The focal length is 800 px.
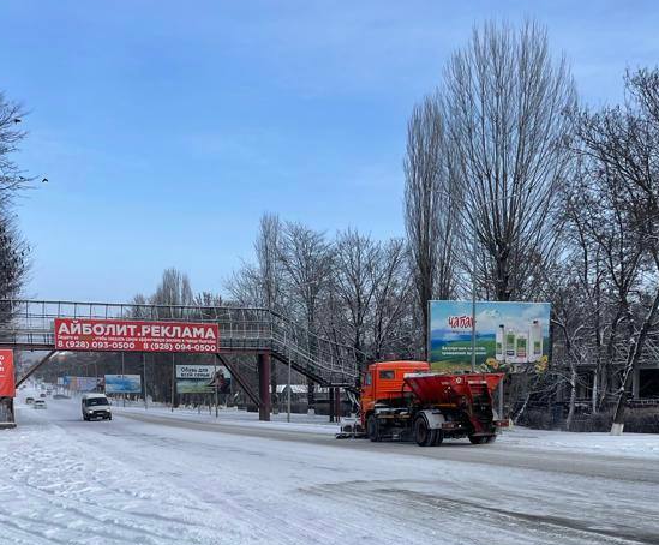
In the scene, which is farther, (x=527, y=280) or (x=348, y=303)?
(x=348, y=303)

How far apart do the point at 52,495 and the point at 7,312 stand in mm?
33710

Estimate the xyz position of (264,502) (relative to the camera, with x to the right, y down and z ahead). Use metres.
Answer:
(-0.90, 3.19, 11.14)

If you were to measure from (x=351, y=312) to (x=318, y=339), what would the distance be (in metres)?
5.71

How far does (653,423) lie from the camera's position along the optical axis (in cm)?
3773

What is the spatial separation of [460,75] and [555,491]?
28519mm

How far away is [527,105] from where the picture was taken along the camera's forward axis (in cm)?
3596

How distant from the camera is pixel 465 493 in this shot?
1169cm

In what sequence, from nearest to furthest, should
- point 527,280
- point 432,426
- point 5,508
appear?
1. point 5,508
2. point 432,426
3. point 527,280

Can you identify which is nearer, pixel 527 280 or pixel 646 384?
pixel 527 280

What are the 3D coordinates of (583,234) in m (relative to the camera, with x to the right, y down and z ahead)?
(10.92, -1.63, 33.91)

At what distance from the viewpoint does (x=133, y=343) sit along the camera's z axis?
45727 mm

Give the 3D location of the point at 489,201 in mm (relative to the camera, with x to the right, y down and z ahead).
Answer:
(7332, -3279, 36513)

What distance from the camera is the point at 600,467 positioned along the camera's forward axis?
51.9 feet

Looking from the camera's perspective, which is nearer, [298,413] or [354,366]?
[354,366]

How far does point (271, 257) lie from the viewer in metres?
66.5

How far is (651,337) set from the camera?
45.2 meters

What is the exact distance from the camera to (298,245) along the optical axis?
2448 inches

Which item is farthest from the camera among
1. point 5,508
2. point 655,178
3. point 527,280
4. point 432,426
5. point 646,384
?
point 646,384

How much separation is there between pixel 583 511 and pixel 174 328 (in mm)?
38452

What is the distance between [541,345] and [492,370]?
230cm

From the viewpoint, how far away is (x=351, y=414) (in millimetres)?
55417

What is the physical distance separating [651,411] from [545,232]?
52.7 ft
